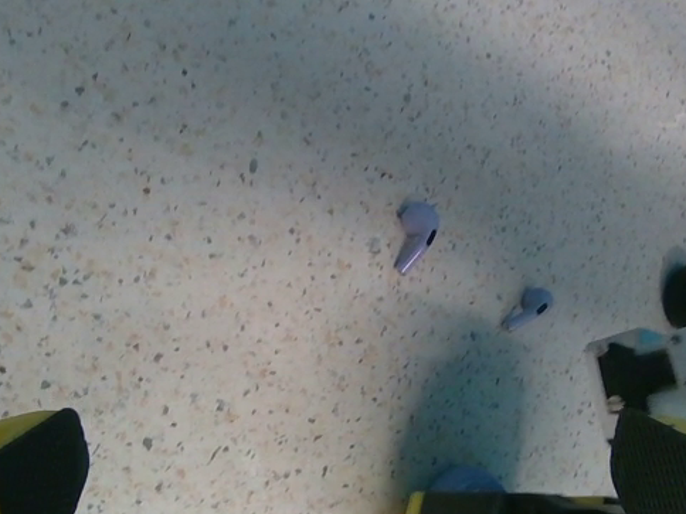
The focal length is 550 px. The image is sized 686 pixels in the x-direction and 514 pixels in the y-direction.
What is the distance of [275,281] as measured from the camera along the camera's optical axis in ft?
0.704

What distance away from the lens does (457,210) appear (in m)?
0.267

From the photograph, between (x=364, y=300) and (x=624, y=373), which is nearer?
(x=624, y=373)

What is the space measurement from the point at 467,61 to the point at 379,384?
163 millimetres

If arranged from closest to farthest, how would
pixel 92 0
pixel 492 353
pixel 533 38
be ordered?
1. pixel 92 0
2. pixel 492 353
3. pixel 533 38

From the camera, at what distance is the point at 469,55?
0.901 feet

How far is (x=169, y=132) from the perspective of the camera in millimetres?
193

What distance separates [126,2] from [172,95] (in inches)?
1.35

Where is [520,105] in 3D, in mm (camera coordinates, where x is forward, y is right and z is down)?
(294, 96, -82)

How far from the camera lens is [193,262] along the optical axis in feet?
0.648

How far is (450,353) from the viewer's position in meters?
0.263

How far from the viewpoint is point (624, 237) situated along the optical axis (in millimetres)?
344

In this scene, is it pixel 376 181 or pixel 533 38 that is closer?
pixel 376 181

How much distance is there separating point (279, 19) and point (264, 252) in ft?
0.309

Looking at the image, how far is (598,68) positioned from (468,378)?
8.29 inches

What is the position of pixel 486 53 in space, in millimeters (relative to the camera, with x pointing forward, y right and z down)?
(282, 74, -106)

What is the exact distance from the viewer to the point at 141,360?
18.7cm

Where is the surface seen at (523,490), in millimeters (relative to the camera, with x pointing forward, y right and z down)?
(289, 94, 121)

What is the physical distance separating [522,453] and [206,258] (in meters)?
0.196

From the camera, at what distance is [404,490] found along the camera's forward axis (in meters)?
0.246

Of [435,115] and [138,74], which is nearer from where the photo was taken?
[138,74]

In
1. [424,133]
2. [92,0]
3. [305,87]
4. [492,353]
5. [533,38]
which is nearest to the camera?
[92,0]

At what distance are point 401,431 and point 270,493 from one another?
2.56 inches
